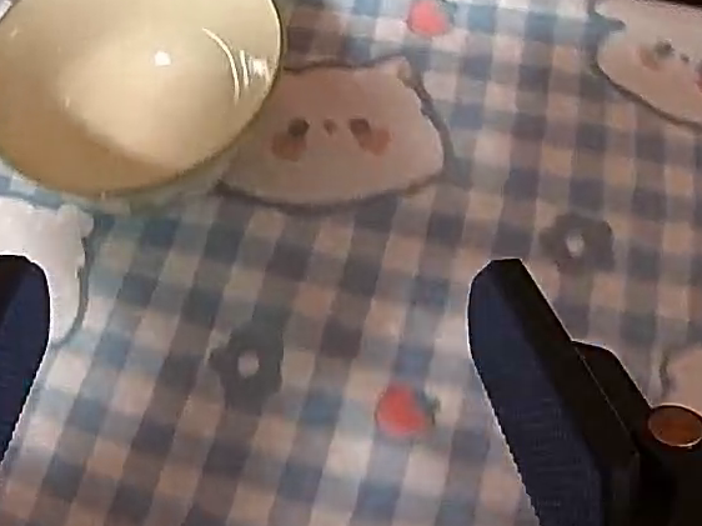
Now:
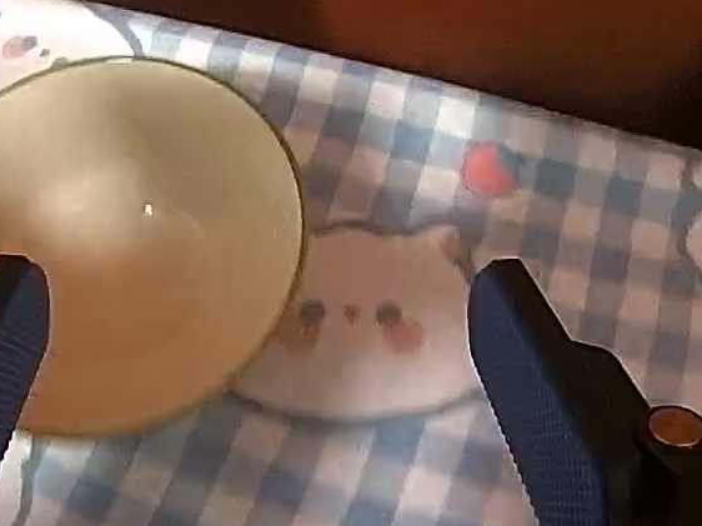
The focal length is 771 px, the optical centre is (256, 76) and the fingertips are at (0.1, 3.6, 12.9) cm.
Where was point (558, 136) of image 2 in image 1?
out of view
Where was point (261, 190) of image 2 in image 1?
[248, 22]
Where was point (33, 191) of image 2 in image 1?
[66, 58]
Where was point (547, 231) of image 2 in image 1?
[481, 57]
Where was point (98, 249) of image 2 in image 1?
[123, 94]
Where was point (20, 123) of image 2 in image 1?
[53, 9]
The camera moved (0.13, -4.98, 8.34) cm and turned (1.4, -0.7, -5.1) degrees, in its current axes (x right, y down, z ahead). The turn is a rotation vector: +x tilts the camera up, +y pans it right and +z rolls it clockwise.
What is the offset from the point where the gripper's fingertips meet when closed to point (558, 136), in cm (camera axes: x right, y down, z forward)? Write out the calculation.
In image 1: out of view, so can't triangulate
Estimated depth ≈ 29.0 cm
Right of the camera ≈ 12.1 cm
Down from the camera ≈ 2.4 cm
From the fingertips = (right, down, depth) - fingertips = (12.1, 2.4, 29.0) - (0.1, 3.6, 12.9) = (12.0, -1.2, 16.1) cm
Would the fingertips close on that exact spot? no
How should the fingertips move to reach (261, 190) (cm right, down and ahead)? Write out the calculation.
In image 1: (248, 22)
Lens distortion: small
Without the rotation = (248, 22) rotated by (-1.4, 0.7, 5.1) degrees = (261, 41)
Shift in y = 41 - 190 = -149 px
Pixels from centre = 41 - 76 = -35 px
Depth = (focal length * move down - pixels from centre * move ahead) / shift = (771 * (-4.98) - (-35) * 8.34) / (-149) = (-3839.58 - (-291.9)) / (-149) = -3547.68 / (-149) = 23.8 cm
Right of the camera = (x - centre x) * depth / focal length = (261 - 256) * 23.8 / 771 = 0.2 cm
Down from the camera = (y - centre y) * depth / focal length = (190 - 76) * 23.8 / 771 = 3.5 cm
From the fingertips = (right, down, depth) - fingertips = (0.2, 3.5, 23.8) - (0.1, 3.6, 12.9) = (0.1, -0.1, 10.9) cm
Would the fingertips close on that exact spot? no
